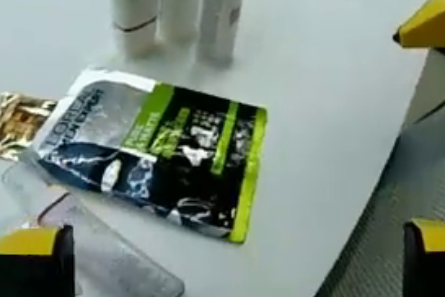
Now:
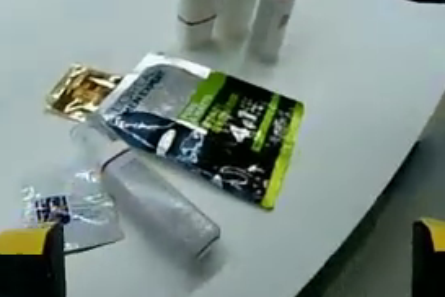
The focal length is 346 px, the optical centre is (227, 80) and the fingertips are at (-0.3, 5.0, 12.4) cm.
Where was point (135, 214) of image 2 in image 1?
[86, 270]
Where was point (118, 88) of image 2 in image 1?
[52, 116]
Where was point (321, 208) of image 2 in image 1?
[300, 232]
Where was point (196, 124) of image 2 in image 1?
[143, 151]
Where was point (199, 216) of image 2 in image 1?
[157, 270]
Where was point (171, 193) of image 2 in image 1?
[121, 242]
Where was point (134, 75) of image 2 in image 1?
[69, 99]
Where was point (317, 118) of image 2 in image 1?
[281, 126]
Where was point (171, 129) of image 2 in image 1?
[116, 160]
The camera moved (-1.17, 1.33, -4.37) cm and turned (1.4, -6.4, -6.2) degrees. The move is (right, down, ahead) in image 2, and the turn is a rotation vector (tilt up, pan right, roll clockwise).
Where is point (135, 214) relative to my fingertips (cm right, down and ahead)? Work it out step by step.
Match in image 1: (86, 270)
Lens distortion: too large to triangulate
Estimated depth ~ 21.2 cm
Right of the camera ~ -6.1 cm
Down from the camera ~ 8.9 cm
From the fingertips = (right, down, depth) - fingertips = (-6.1, 8.9, 21.2) - (-0.3, 5.0, 12.4) = (-5.8, 3.9, 8.8) cm
Between the fingers? no
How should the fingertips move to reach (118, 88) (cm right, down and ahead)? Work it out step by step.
Match in image 1: (52, 116)
Lens distortion: too large to triangulate
Estimated depth ~ 29.2 cm
Right of the camera ~ -9.6 cm
Down from the camera ~ 0.7 cm
From the fingertips = (right, down, depth) - fingertips = (-9.6, 0.7, 29.2) - (-0.3, 5.0, 12.4) = (-9.3, -4.3, 16.8) cm
Between the fingers? no
